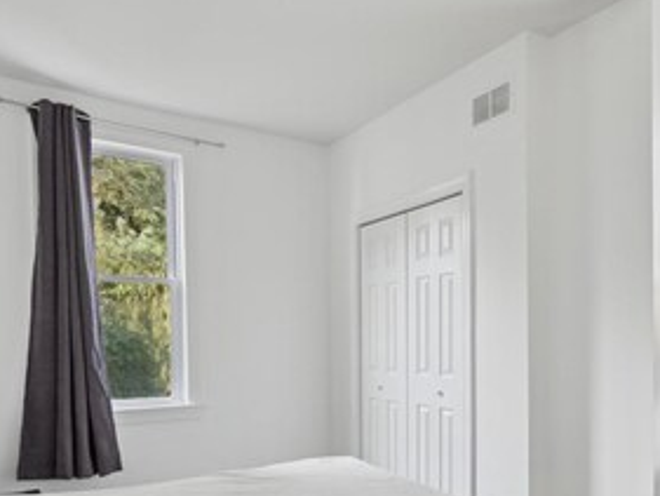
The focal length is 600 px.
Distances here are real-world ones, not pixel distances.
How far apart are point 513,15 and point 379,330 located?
220 centimetres

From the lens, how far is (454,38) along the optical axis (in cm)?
320

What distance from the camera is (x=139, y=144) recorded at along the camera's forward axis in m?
4.46

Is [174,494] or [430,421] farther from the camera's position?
[430,421]

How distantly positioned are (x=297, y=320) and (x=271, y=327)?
8.0 inches

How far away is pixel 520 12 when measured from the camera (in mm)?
2886

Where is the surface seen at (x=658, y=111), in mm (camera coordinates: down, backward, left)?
(-613, -2486, -1460)

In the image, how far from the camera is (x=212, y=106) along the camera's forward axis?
4.36 m

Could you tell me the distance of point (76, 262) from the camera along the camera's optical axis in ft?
13.0

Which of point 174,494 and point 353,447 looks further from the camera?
point 353,447

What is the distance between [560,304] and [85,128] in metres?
3.02

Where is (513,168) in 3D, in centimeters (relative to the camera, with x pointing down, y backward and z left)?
(-41, -304, -96)

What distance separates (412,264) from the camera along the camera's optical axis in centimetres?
390

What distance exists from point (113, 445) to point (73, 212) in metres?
1.38

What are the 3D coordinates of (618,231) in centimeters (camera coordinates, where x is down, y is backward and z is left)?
(-9, -256, -133)

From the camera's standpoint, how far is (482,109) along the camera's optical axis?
130 inches

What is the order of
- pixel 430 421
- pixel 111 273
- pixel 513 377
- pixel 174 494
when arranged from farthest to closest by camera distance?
pixel 111 273
pixel 430 421
pixel 513 377
pixel 174 494

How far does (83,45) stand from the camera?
3623 millimetres

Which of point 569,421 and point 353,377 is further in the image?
point 353,377

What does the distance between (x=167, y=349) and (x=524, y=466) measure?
263cm

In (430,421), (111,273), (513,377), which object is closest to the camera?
(513,377)

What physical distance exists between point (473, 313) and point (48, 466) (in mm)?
2567

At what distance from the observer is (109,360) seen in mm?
4263
